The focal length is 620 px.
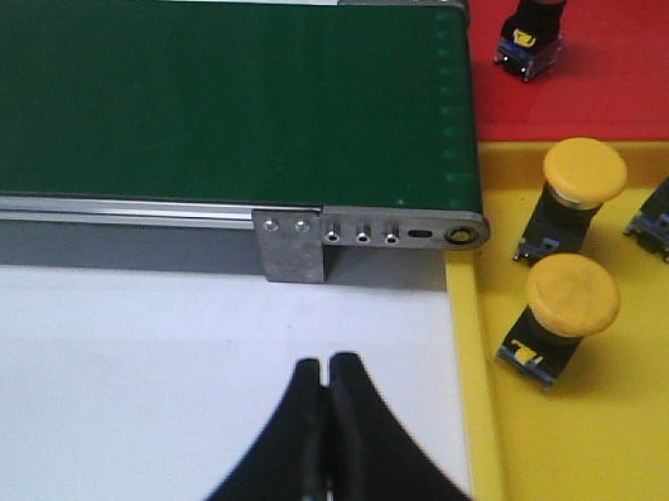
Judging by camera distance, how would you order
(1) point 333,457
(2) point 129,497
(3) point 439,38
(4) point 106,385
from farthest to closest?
(3) point 439,38
(4) point 106,385
(2) point 129,497
(1) point 333,457

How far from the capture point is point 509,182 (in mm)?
382

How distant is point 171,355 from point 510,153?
0.739ft

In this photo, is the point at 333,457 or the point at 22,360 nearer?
the point at 333,457

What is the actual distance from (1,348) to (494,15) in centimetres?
39.8

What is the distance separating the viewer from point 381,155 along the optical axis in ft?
1.03

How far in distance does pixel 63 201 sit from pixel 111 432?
118mm

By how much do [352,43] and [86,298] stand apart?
21.0 centimetres

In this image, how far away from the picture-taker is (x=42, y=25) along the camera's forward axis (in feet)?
1.19

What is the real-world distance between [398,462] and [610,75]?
423 millimetres

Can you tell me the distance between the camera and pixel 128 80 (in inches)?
13.41

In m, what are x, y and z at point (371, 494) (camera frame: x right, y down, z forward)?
(0.004, 0.028, 0.071)

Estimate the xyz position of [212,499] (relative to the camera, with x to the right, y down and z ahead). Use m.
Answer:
(-0.014, 0.028, 0.072)

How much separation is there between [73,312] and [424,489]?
1.043 ft

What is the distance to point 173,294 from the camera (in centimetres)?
35.4

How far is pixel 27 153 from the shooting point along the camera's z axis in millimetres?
315

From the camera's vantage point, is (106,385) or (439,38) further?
(439,38)

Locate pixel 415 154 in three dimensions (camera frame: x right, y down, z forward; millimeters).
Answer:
(41, -48, 313)

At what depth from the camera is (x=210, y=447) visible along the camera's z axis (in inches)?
12.22

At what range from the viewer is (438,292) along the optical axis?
0.35 metres

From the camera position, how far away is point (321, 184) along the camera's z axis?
11.99 inches

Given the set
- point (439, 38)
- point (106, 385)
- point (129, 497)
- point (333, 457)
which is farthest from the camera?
point (439, 38)

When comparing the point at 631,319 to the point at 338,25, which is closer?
the point at 631,319
